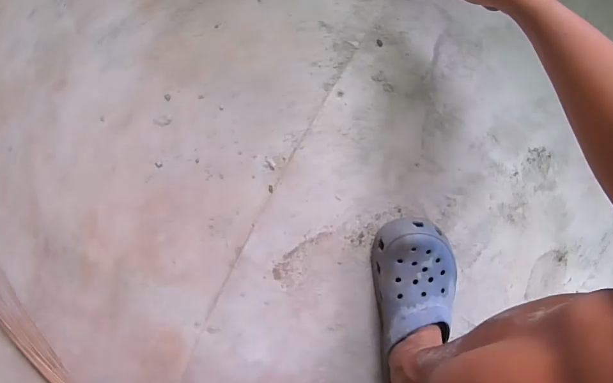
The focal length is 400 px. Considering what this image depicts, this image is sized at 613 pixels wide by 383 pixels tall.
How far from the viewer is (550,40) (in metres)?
0.272

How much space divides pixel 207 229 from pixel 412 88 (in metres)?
0.345

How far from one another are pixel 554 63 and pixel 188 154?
17.33 inches

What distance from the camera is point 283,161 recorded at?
0.530m

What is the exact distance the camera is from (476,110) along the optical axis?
54.3cm

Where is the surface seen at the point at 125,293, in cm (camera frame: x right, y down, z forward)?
(-27.5, 14.2, 53.5)

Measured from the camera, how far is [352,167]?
541 mm

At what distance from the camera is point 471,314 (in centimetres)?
60.0

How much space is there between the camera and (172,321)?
1.804 ft

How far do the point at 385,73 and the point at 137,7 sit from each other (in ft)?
1.170

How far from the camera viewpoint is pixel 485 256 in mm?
585

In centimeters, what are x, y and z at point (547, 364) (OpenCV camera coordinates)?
(15.0, 10.4, 19.4)

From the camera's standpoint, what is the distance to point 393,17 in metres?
0.510

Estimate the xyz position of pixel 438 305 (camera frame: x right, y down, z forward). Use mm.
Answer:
(186, 159, 518)

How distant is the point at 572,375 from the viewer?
0.557ft
